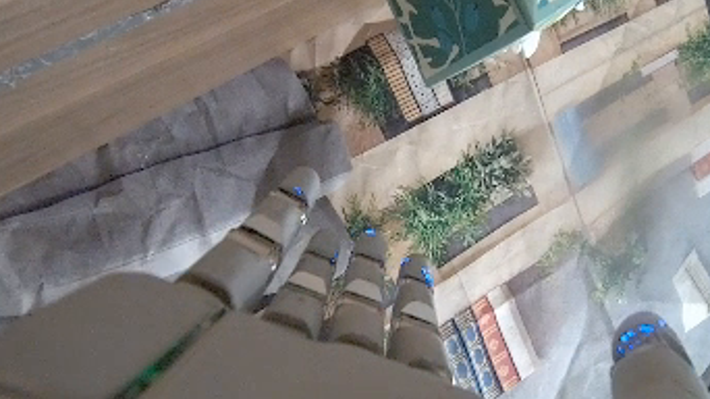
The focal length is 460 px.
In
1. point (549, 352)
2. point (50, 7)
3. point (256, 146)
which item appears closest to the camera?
point (50, 7)

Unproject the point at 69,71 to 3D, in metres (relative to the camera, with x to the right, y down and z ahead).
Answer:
(-0.188, -0.077, 0.335)

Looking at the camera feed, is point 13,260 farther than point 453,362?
No

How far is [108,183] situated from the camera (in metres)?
0.542

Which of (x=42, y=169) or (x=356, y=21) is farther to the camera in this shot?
(x=356, y=21)

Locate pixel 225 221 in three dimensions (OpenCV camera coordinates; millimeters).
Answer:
(-157, 27, 589)

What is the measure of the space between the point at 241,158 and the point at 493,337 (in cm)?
42.4

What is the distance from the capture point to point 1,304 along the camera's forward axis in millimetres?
502

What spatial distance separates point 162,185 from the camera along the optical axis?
0.559 meters

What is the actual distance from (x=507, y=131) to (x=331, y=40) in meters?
0.291

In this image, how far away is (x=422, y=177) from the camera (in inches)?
25.36

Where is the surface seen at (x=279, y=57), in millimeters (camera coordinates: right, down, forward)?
(-91, -163, 606)

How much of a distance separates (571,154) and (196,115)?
1.850 feet

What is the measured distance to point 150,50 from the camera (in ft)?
1.233

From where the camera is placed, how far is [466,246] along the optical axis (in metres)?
0.667

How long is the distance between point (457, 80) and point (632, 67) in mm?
374

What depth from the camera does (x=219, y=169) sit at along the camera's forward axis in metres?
0.588

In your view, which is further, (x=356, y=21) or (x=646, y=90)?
(x=646, y=90)

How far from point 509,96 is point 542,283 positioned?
273 millimetres

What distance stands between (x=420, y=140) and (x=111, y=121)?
0.368m

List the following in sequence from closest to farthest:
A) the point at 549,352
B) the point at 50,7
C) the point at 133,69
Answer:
the point at 50,7 < the point at 133,69 < the point at 549,352

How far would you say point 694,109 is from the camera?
859 millimetres

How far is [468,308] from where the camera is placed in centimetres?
65.7
